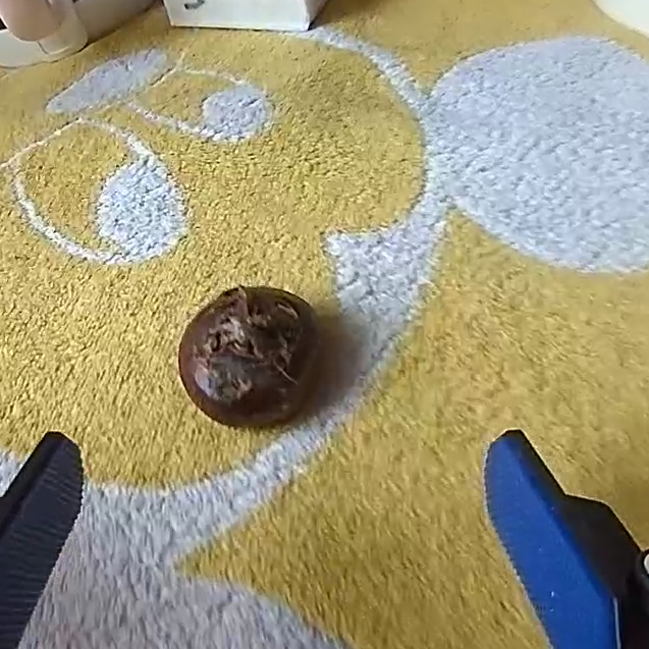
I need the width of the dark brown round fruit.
1.5 inches
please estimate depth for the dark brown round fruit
6.5 inches
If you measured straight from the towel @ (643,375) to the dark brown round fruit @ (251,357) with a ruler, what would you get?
4.5 inches
